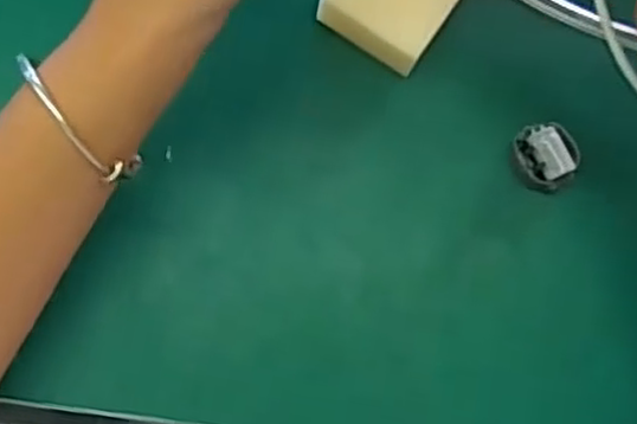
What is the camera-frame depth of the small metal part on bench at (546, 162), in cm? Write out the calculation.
Edges: (547, 122), (547, 193)
Actual span across the line of sight: about 3.1 cm
Span in the image = 193 - 122 = 71 px
Focal length: about 830 px
Depth = focal length * actual span / span in the image = 830 * 3.1 / 71 = 36.2 cm
